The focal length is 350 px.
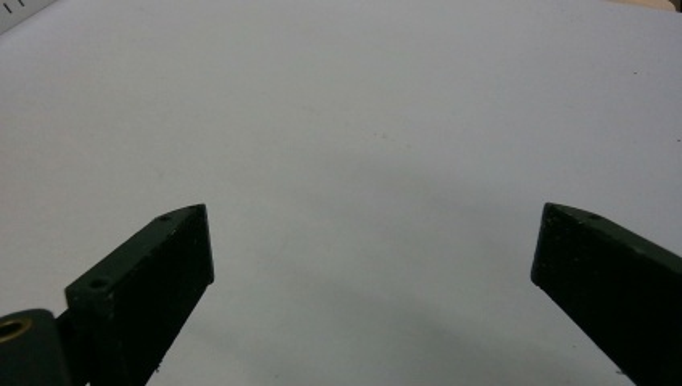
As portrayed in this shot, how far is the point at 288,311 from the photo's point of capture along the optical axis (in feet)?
0.437

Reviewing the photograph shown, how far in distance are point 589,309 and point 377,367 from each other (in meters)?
0.070

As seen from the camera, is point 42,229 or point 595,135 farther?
point 595,135

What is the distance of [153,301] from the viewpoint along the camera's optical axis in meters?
0.066

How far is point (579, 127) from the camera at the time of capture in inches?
7.59

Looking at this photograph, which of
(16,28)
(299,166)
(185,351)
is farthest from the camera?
(16,28)

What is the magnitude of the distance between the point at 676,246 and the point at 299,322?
16.0 cm

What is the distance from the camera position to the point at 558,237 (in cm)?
8.5

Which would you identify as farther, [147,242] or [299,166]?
[299,166]

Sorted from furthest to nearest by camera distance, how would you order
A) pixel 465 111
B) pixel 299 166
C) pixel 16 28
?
pixel 16 28 → pixel 465 111 → pixel 299 166

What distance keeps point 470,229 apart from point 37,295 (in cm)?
18.0

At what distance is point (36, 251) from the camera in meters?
0.150

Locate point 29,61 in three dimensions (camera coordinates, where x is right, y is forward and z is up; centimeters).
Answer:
(-21.6, 24.1, 9.1)

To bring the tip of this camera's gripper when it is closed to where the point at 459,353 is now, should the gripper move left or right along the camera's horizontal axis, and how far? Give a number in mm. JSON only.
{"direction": "right", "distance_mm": 33}

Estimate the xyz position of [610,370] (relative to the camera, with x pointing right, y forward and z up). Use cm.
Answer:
(9.2, 11.9, -6.1)

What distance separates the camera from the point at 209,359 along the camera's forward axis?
0.403 ft

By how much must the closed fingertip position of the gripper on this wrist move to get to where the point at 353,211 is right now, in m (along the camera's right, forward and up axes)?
(-0.003, 0.048, -0.002)

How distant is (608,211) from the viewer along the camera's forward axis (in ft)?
0.521

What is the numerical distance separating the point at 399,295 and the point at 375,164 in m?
0.068

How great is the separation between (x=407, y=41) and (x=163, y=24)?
190 millimetres

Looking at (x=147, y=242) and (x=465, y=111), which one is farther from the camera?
(x=465, y=111)

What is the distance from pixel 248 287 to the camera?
139 millimetres

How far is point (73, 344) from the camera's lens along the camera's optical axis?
0.179 ft

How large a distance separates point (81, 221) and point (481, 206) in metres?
0.184

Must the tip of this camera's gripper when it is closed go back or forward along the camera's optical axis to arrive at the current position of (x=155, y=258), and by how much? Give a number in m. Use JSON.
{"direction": "back", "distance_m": 0.046}

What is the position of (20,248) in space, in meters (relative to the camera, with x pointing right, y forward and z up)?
(-0.139, 0.151, -0.024)

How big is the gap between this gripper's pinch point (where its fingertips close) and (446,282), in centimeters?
5.2
